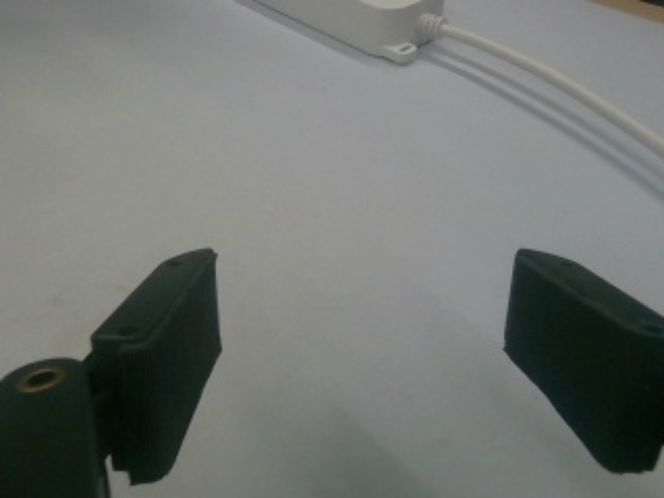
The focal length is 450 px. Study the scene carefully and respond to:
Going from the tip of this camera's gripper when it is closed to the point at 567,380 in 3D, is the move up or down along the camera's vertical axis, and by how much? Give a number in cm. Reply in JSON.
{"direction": "down", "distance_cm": 1.8}

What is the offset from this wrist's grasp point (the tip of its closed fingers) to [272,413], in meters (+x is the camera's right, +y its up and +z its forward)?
(-0.022, -0.045, 0.026)

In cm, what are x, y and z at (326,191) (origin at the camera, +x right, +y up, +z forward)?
(-0.3, 2.6, 20.8)

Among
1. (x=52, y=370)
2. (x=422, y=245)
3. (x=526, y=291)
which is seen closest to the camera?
(x=52, y=370)

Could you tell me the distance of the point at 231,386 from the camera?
143 millimetres

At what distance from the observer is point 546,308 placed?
3.47 inches

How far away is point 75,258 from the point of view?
0.572ft

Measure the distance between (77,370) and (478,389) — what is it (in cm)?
12.3

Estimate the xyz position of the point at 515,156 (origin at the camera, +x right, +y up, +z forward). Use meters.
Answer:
(0.092, 0.047, 0.231)

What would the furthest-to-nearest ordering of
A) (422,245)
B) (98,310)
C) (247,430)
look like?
(422,245)
(98,310)
(247,430)

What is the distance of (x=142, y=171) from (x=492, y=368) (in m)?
0.174

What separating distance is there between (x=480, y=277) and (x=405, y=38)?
183 mm

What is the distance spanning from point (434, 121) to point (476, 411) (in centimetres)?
16.2

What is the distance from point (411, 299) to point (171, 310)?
0.114 metres

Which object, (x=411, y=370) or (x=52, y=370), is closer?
(x=52, y=370)

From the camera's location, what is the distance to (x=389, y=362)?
0.153m

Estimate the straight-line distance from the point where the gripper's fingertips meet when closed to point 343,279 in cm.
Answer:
6.2

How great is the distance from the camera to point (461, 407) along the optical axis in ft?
0.469

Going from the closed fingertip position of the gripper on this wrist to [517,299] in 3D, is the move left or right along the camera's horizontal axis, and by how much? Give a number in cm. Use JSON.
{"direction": "right", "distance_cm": 3.5}

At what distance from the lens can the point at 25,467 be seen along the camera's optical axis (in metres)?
0.045

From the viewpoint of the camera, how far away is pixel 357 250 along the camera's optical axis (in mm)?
185

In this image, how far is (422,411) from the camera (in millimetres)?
142

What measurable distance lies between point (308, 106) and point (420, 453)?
0.623ft

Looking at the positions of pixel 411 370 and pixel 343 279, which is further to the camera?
pixel 343 279

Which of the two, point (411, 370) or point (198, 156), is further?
point (198, 156)

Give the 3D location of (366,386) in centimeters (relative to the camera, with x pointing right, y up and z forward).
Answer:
(1.1, -4.5, 14.6)

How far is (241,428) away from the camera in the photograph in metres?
0.135
